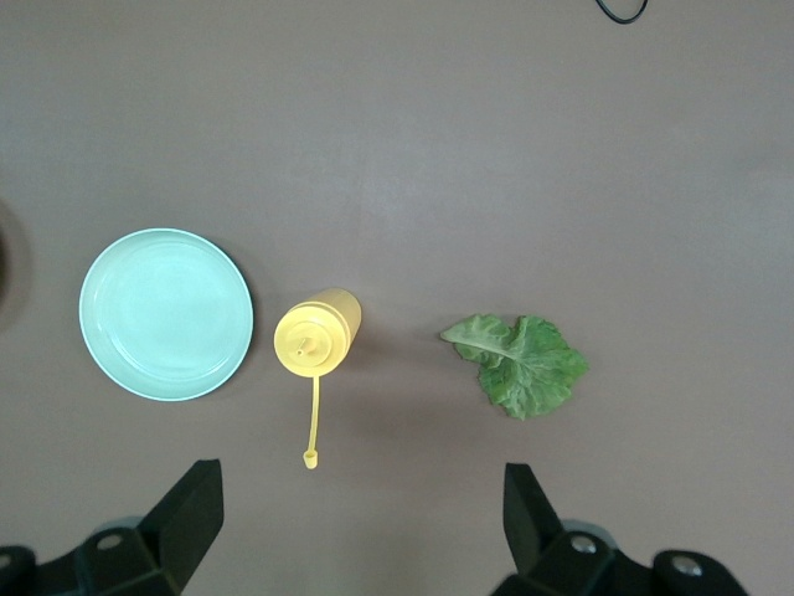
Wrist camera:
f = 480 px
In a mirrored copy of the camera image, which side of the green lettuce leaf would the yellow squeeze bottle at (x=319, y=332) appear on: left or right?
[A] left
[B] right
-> B
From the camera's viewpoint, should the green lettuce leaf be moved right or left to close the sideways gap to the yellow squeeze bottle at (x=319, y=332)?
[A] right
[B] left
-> B
